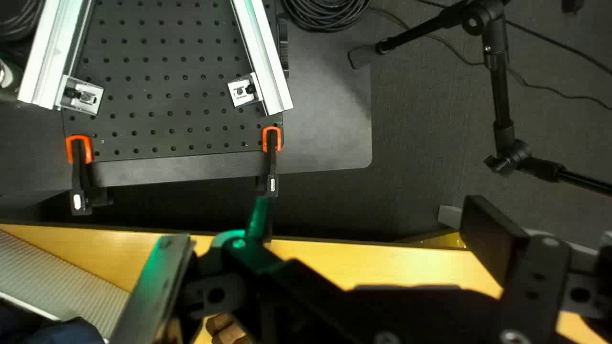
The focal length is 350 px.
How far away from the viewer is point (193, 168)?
531mm

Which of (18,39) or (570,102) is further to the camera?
(570,102)

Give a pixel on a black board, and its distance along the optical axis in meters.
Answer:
(175,67), 0.502 meters

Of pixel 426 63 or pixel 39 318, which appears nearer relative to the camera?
pixel 39 318

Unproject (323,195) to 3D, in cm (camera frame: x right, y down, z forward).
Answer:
(6.6, 8.8, 142.4)

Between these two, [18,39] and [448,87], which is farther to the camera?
[448,87]

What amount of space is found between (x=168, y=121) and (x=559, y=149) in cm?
181.8

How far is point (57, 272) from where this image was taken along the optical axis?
0.535 metres

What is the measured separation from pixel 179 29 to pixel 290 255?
43.1cm

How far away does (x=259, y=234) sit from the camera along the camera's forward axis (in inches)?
4.91

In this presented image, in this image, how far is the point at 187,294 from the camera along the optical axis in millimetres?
106

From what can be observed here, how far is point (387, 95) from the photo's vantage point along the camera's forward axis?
1.438 m

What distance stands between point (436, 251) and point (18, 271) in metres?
0.722

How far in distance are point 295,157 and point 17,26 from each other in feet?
1.342

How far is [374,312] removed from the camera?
0.253ft

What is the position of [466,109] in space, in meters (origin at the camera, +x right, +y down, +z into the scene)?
(0.693, -0.281, 1.532)

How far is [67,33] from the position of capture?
450 millimetres

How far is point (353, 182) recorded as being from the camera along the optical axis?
4.745 feet
